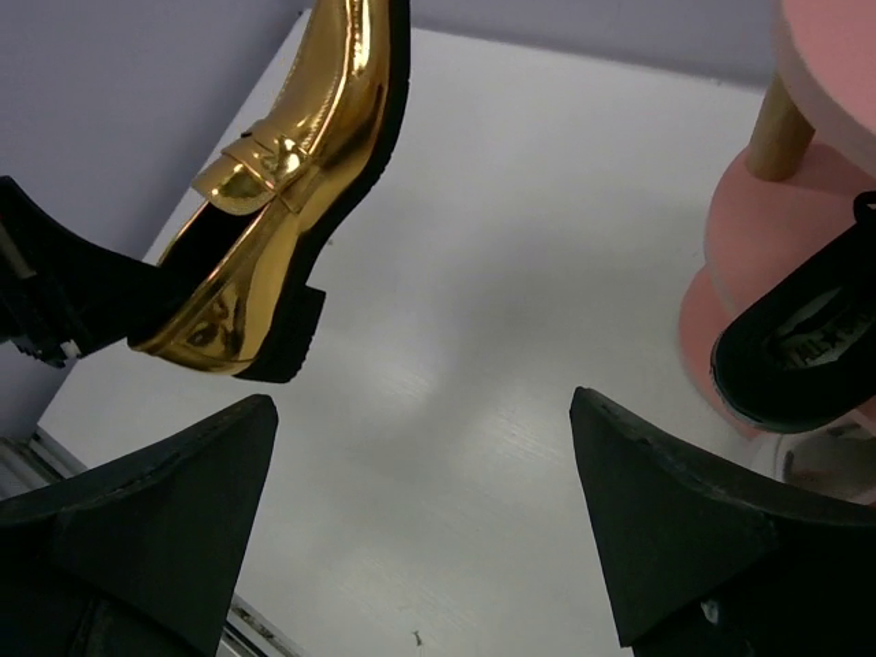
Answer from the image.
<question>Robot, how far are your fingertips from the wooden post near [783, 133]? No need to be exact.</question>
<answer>The wooden post near [783, 133] is 25 cm away.</answer>
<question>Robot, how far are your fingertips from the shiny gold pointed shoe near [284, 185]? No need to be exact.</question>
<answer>The shiny gold pointed shoe near [284, 185] is 19 cm away.</answer>
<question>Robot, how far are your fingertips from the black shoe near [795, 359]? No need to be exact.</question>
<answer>The black shoe near [795, 359] is 19 cm away.</answer>
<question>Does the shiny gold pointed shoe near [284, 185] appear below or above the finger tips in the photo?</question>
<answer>The shiny gold pointed shoe near [284, 185] appears above the finger tips in the photo.</answer>
